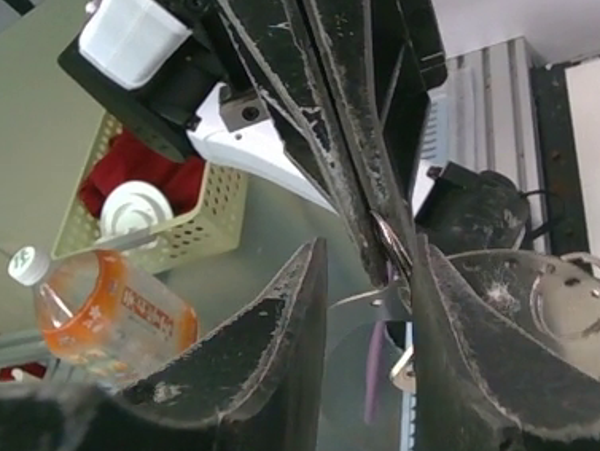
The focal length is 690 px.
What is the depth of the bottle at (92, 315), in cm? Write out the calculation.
Real size ≈ 9.5 cm
Endpoints: (64, 359), (126, 265)
Size in the image = √((126 - 64)² + (359 - 265)²) = 113 px
Depth = focal length · real size / size in the image = 690 · 9.5 / 113 = 58.0 cm
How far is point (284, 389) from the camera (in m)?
0.077
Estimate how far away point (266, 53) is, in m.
0.175
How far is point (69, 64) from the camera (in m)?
0.512
